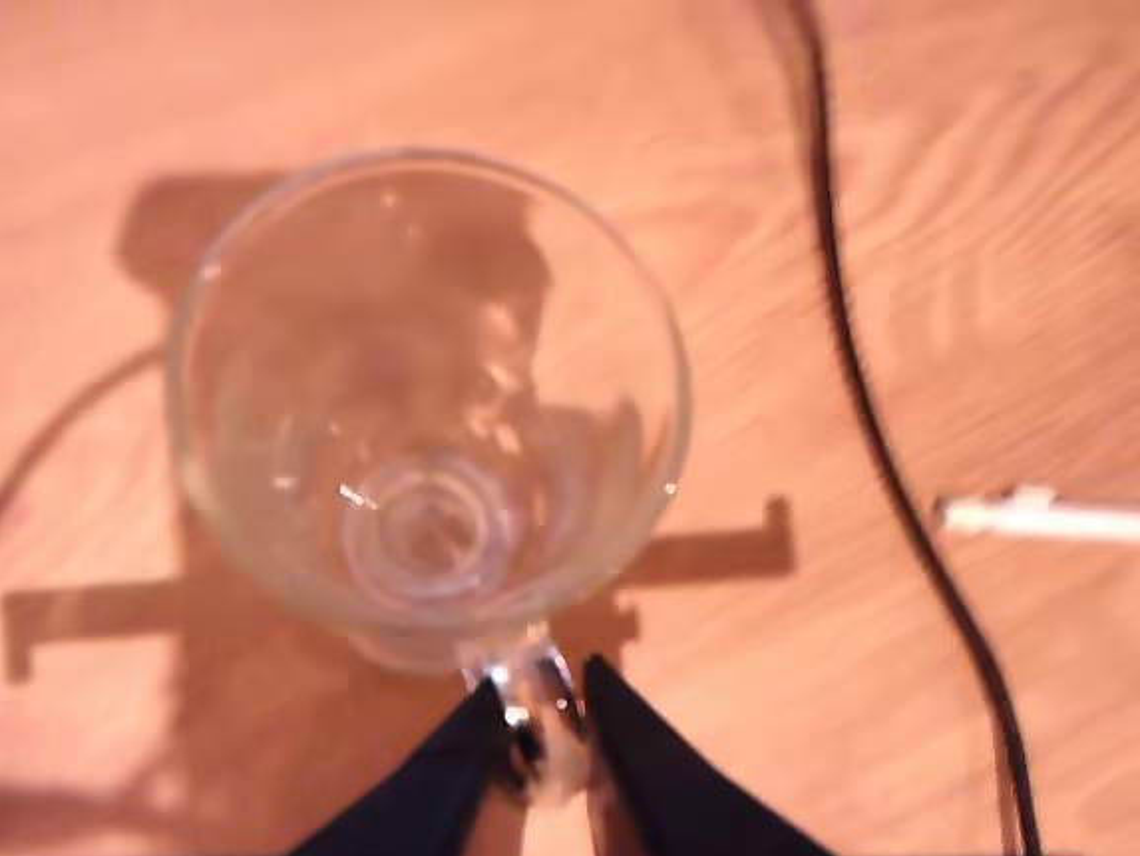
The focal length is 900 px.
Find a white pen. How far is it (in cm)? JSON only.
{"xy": [1045, 518], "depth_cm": 24.4}
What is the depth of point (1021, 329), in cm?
25.4
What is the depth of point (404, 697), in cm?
21.9
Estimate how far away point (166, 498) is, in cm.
21.5
